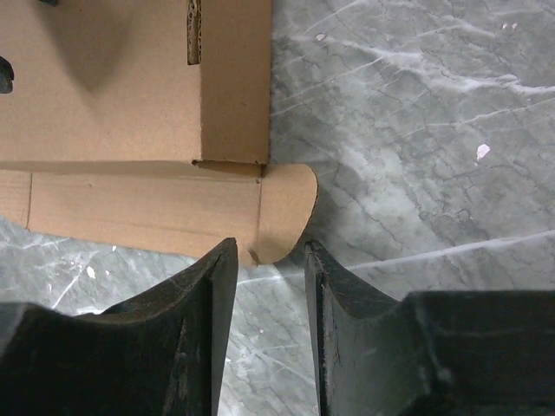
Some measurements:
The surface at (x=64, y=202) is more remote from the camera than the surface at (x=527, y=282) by 0.095 m.
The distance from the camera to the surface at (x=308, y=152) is 0.150 m.
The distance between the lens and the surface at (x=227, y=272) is 0.131 m.
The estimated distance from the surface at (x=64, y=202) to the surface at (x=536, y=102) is 0.250 m.
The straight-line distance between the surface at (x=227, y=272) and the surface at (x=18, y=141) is 0.110 m.
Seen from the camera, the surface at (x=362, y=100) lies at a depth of 0.138 m.
